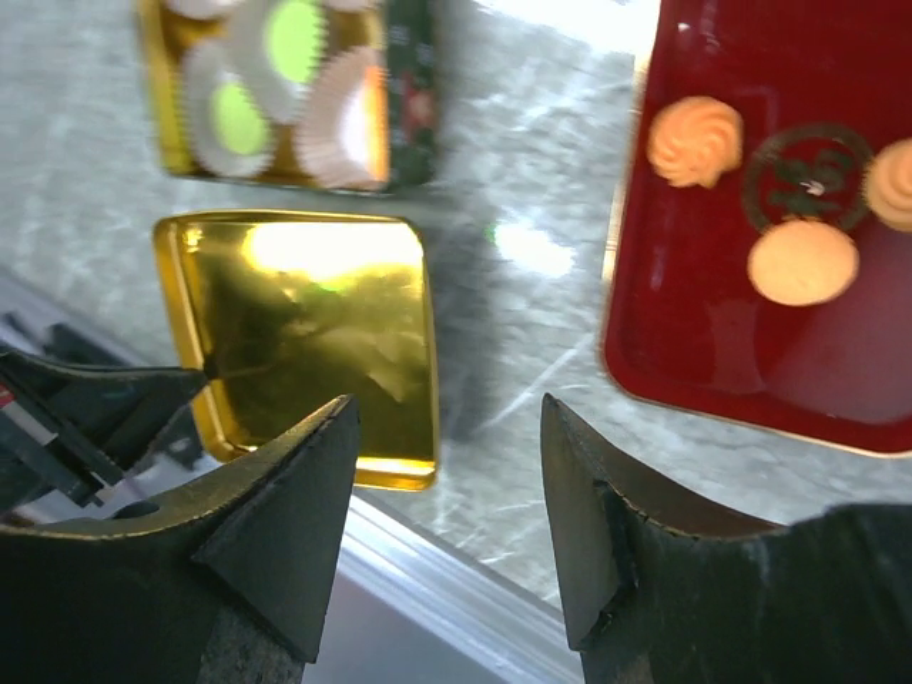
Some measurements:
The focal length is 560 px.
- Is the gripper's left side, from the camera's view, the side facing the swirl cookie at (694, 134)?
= no
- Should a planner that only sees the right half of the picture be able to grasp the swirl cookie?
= yes
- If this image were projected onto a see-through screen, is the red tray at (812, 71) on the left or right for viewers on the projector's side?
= right
